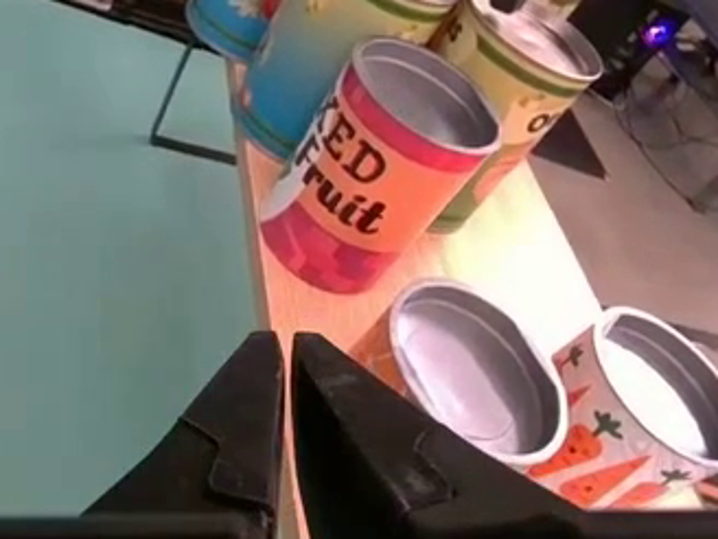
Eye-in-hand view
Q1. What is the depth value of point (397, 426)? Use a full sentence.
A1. From the lens, point (397, 426) is about 77 mm away.

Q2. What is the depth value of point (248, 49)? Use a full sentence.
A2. From the lens, point (248, 49) is about 368 mm away.

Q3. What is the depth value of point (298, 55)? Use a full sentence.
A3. From the lens, point (298, 55) is about 306 mm away.

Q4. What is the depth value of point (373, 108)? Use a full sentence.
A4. From the lens, point (373, 108) is about 247 mm away.

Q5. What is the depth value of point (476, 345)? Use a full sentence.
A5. From the lens, point (476, 345) is about 249 mm away.

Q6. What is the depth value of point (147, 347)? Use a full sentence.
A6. From the lens, point (147, 347) is about 407 mm away.

